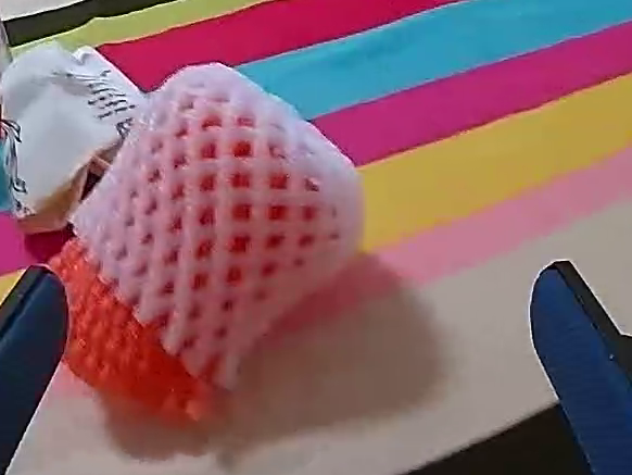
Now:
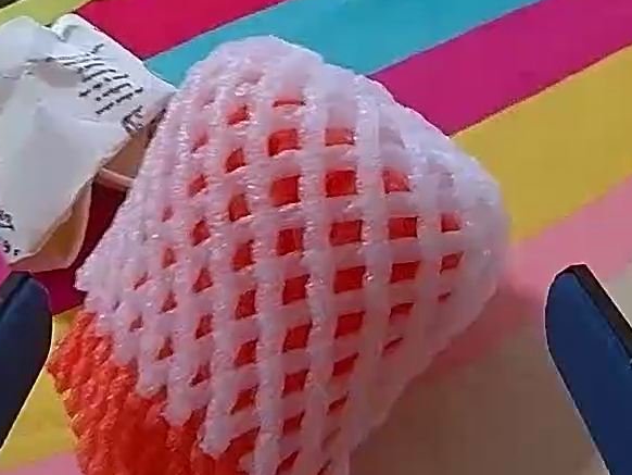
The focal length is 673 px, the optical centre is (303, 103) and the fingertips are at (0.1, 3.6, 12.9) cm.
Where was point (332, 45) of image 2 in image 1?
[282, 88]
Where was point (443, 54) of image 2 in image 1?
[371, 108]
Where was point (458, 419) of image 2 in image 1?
[323, 350]
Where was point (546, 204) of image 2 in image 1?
[424, 215]
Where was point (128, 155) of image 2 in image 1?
[114, 149]
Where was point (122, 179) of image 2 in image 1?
[105, 164]
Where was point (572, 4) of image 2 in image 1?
[485, 77]
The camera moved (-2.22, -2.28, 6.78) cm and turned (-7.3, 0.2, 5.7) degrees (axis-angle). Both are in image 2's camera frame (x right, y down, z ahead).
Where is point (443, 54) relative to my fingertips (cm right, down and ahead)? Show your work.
Same point in image 1: (371, 108)
Lens distortion: small
Without the rotation = (371, 108) rotated by (7.3, -0.2, -5.7) degrees = (365, 15)
Shift in x = 365 - 443 = -78 px
Pixels from centre = 365 - 303 = 62 px
Depth = (focal length · move right - pixels from centre · move ahead) / shift = (673 · (-2.22) - 62 · 6.78) / (-78) = (-1494.06 - 420.36) / (-78) = -1914.42 / (-78) = 24.5 cm
Right of the camera = (x - centre x) · depth / focal length = (443 - 303) · 24.5 / 673 = 5.1 cm
Down from the camera = (y - centre y) · depth / focal length = (54 - 103) · 24.5 / 673 = -1.8 cm
Offset = (right, down, depth) - fingertips = (5.1, -1.8, 24.5) - (0.1, 3.6, 12.9) = (5.0, -5.4, 11.6) cm
Would closing now pinch that exact spot? no
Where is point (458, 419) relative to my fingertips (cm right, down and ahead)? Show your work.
Same point in image 1: (323, 350)
Lens distortion: too large to triangulate
Depth by eye ≈ 14.0 cm
Right of the camera ≈ 3.6 cm
Down from the camera ≈ 7.3 cm
Offset = (right, down, depth) - fingertips = (3.6, 7.3, 14.0) - (0.1, 3.6, 12.9) = (3.5, 3.7, 1.1) cm
Would closing now pinch that exact spot? no
